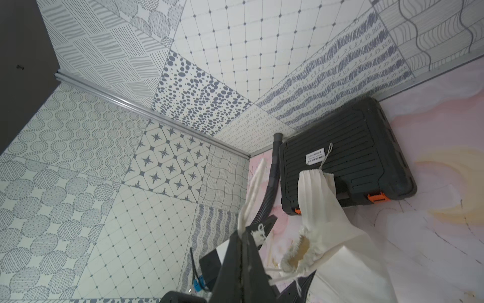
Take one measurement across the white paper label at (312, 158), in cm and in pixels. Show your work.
Physical size: about 6.5 cm
Edge pixels: (306, 161), (324, 153)
Size in the image = sqrt((324 - 306)^2 + (161 - 153)^2) = 20 px
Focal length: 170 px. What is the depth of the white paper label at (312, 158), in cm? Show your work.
Depth = focal length * physical size / size in the image = 170 * 6.5 / 20 = 55.2 cm
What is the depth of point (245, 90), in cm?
62.8
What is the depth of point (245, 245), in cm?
8.4
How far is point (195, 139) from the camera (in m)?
0.944
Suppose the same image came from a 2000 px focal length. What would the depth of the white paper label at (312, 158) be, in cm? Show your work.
Depth = focal length * physical size / size in the image = 2000 * 6.5 / 20 = 650.0 cm
